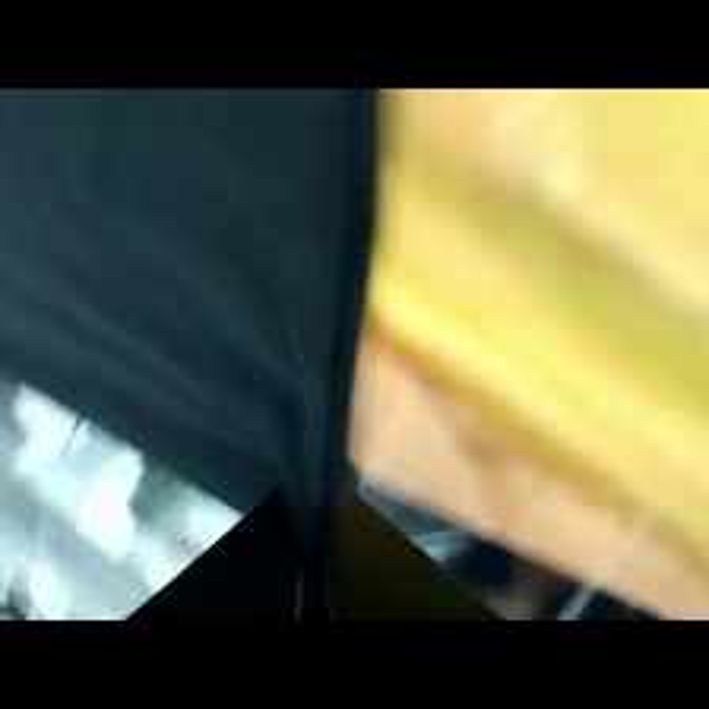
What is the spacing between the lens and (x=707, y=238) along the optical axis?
12.6 centimetres

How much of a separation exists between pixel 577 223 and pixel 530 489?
0.259 ft

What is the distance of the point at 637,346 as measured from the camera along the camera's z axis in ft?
0.479

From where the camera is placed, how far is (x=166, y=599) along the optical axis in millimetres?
127

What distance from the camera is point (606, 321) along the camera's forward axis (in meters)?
0.147

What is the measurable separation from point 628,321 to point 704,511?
49mm

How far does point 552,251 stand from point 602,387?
0.108ft

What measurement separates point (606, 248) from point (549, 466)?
0.210 feet

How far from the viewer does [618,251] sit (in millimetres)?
137

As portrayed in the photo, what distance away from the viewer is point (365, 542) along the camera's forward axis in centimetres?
14.9

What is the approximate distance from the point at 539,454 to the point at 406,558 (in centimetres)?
5.8

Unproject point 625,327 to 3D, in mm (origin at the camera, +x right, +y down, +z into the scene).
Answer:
(63, -13, 145)

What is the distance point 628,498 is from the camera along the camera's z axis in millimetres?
171

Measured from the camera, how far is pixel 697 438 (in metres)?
0.150

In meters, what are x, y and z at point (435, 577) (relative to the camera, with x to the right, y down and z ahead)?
(0.023, 0.034, 0.133)

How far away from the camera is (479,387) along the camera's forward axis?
0.181 metres

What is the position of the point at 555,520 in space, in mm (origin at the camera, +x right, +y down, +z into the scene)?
(66, 34, 193)
